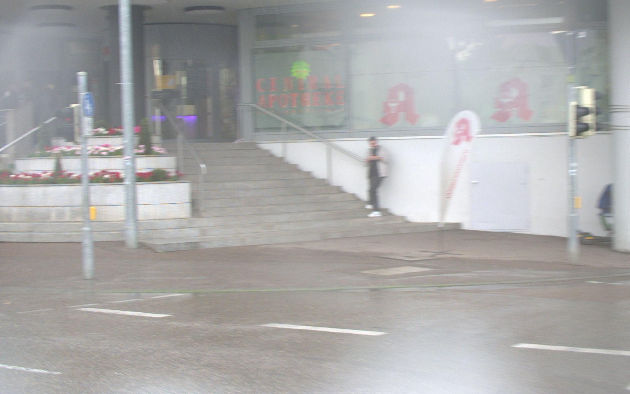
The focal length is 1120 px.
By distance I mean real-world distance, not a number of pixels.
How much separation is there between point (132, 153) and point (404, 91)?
6151mm

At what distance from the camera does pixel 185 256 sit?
20437 mm

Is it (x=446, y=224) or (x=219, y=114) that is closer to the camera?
(x=446, y=224)

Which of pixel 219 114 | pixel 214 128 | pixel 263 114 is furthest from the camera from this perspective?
pixel 219 114

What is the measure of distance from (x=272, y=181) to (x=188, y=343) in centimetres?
1392

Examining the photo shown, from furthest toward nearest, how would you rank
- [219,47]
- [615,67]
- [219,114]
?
[219,114] > [219,47] > [615,67]

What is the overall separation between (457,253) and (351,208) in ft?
13.5

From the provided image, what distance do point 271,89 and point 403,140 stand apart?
3.46 meters

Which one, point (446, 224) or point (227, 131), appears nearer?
point (446, 224)

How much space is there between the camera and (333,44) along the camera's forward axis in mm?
25445

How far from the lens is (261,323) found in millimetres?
12591

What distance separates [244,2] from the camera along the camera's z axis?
24421mm

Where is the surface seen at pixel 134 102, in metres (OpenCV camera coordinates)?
(-4.01, -2.01, 25.28)

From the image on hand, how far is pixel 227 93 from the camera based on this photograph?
28867 millimetres

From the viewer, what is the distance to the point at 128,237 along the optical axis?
853 inches

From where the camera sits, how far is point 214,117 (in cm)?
3089

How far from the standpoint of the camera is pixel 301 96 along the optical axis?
2589cm

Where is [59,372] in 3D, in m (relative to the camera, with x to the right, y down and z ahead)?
(-2.11, 1.48, 9.34)

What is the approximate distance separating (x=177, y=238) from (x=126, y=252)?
4.40ft

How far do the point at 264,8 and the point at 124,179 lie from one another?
5.69 m

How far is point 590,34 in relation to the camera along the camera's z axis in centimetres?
2373

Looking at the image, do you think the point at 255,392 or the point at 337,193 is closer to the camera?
the point at 255,392

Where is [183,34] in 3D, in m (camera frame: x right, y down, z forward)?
(-3.26, -3.97, 28.37)
